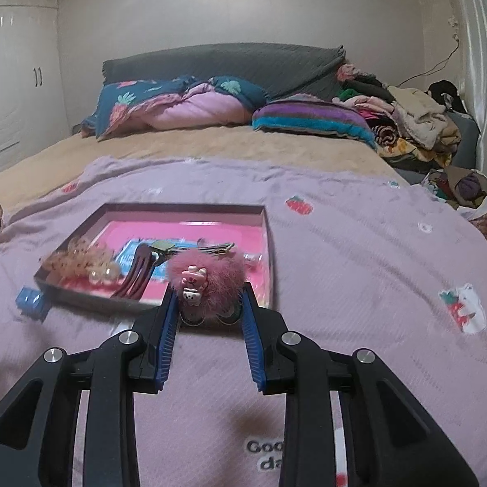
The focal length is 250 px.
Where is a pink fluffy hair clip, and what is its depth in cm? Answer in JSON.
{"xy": [207, 283], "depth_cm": 10.8}
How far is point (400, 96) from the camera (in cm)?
124.3
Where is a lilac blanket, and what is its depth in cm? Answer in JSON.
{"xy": [365, 264], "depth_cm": 31.2}
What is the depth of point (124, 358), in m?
0.065
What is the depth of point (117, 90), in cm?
127.2
